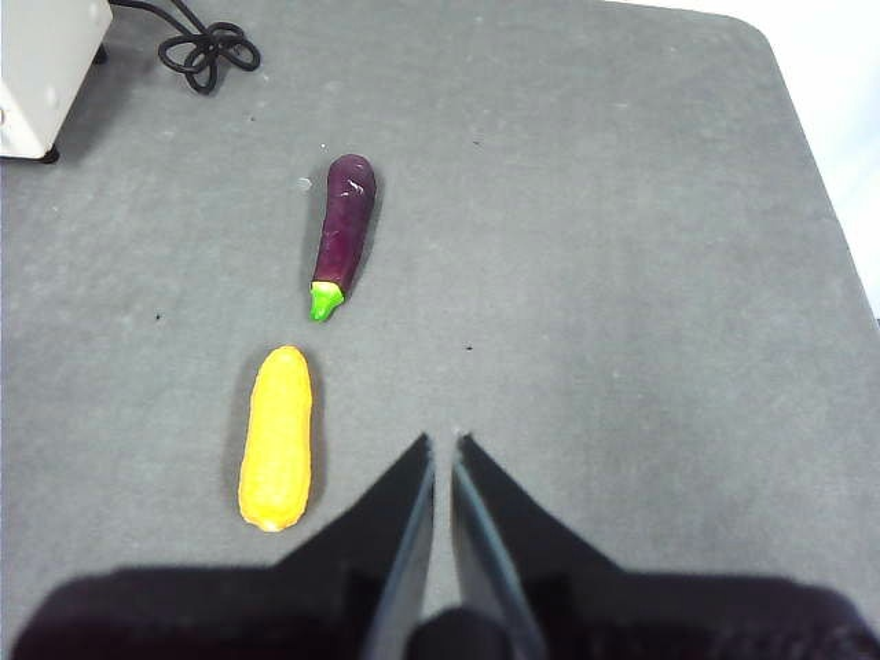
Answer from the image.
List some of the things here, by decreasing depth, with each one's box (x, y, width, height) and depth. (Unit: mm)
1. black coiled cable: [110, 0, 151, 95], 614 mm
2. purple eggplant: [311, 154, 66, 168], 530 mm
3. white metal box: [0, 0, 111, 158], 504 mm
4. yellow corn cob: [238, 346, 74, 186], 397 mm

